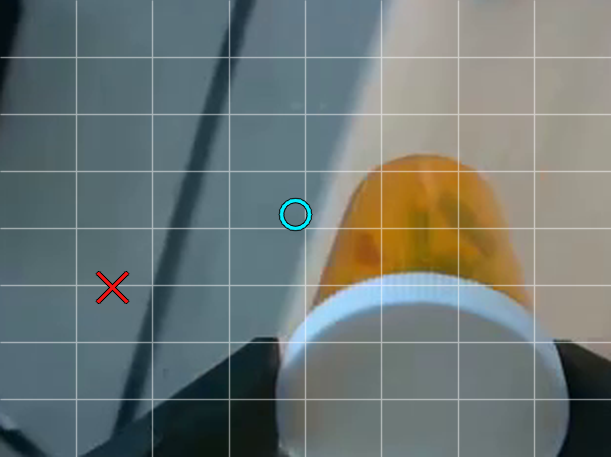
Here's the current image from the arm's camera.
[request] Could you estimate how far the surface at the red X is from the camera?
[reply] The image puts the surface at the red X at a depth of 6.4 feet.
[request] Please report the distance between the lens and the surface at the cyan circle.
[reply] From where the picture was taken, the surface at the cyan circle is about 5.2 feet away.
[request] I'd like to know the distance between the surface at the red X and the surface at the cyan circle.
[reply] The real-world distance between the surface at the red X and the surface at the cyan circle is approximately 2.3 feet.
